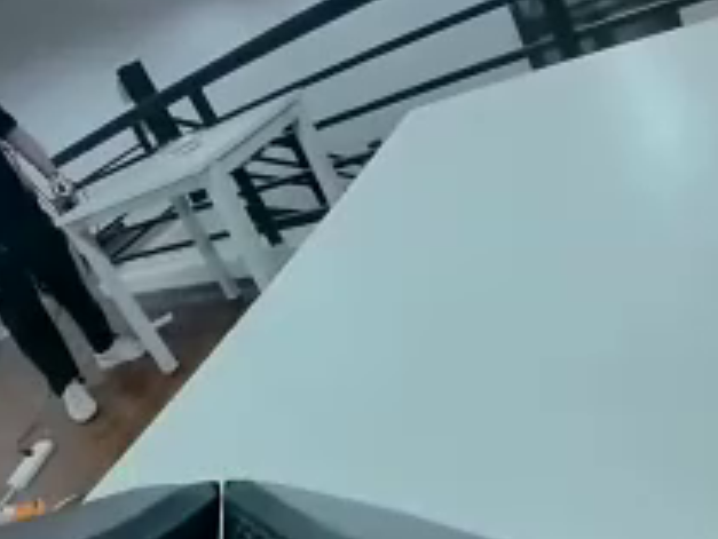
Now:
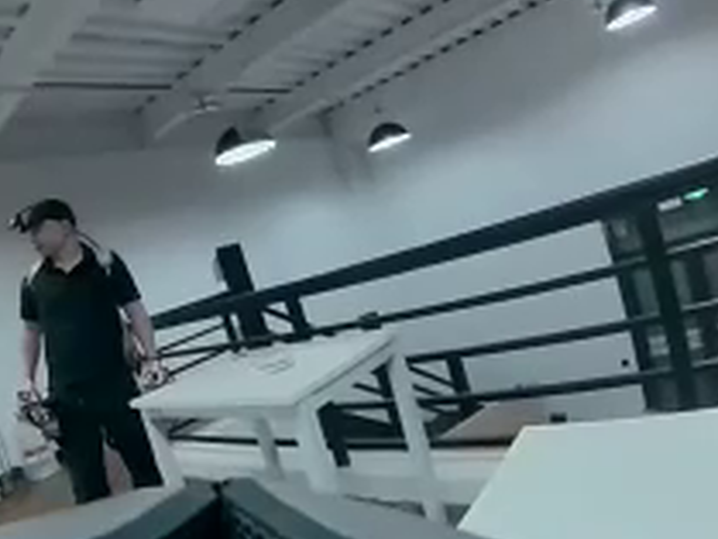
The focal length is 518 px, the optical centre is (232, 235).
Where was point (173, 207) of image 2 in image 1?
[66, 41]
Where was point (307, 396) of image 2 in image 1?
[217, 160]
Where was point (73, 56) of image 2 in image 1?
out of view
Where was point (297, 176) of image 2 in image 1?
out of view
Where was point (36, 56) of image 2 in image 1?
out of view
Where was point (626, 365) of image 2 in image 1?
hidden
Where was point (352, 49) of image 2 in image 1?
out of view
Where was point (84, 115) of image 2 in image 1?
out of view
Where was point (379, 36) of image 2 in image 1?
out of view
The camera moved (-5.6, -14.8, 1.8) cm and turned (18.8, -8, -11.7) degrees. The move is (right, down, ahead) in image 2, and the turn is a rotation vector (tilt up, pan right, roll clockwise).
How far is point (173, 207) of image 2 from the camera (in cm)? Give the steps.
Same point in image 1: (66, 41)
Lens distortion: too large to triangulate
Depth ≈ 465.4 cm
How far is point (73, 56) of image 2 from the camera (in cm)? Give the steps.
Same point in image 1: out of view, so can't triangulate
Depth ≈ 331.4 cm
